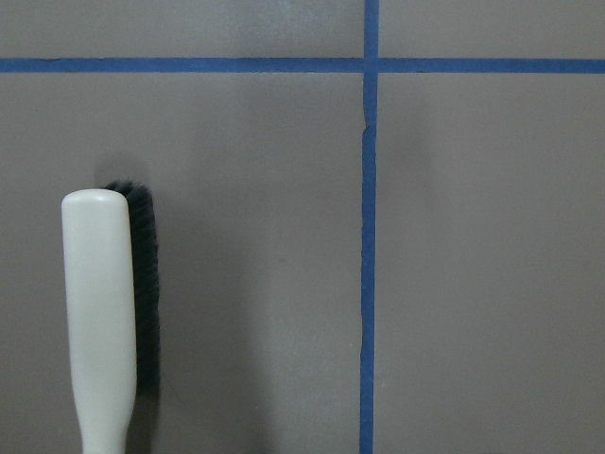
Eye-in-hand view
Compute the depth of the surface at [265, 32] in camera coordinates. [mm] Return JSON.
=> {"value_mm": 305}
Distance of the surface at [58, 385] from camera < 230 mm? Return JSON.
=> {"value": false}
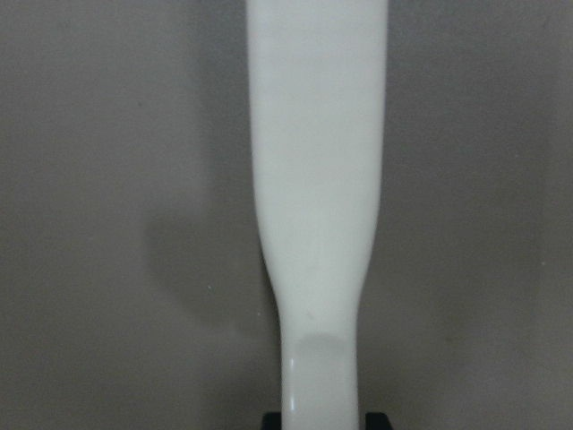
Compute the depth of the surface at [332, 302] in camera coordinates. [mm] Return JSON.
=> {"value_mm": 131}
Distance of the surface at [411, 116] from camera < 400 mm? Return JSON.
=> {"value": true}
